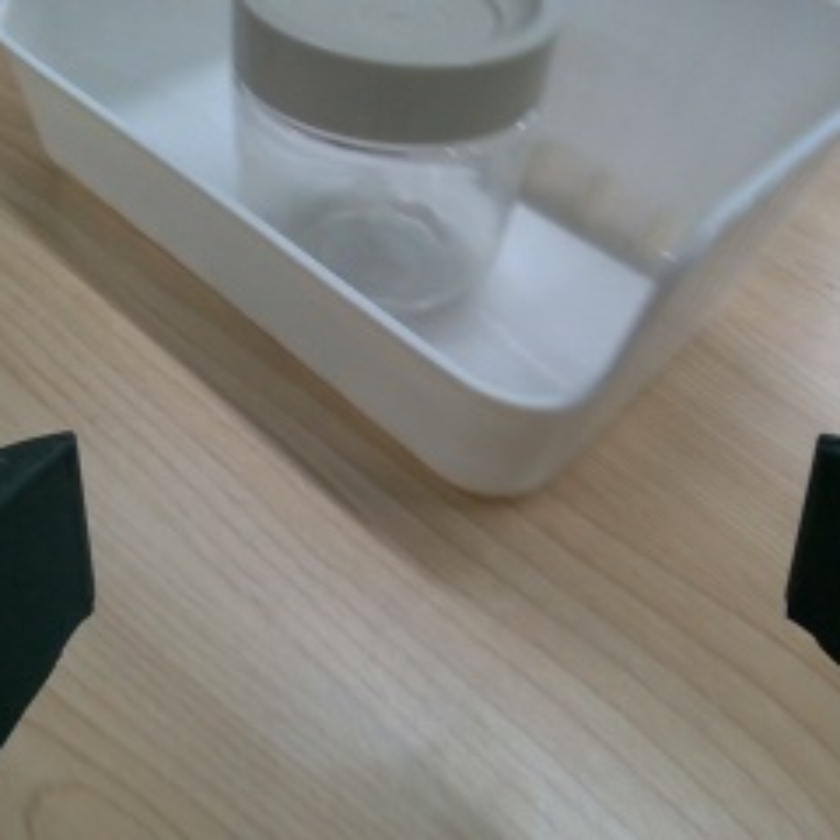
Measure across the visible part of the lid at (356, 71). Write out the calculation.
Actual span ~ 6.9 cm
Endpoints: (239, 71), (544, 71)
Apparent span = 544 - 239 = 305 px
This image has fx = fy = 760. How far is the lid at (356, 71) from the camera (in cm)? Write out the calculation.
Distance = focal length * actual span / apparent span = 760 * 6.9 / 305 = 17.2 cm
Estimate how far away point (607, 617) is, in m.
0.182
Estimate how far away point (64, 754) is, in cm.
15.4
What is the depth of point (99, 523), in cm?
18.7
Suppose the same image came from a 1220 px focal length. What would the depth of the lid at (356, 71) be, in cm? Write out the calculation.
Distance = focal length * actual span / apparent span = 1220 * 6.9 / 305 = 27.6 cm
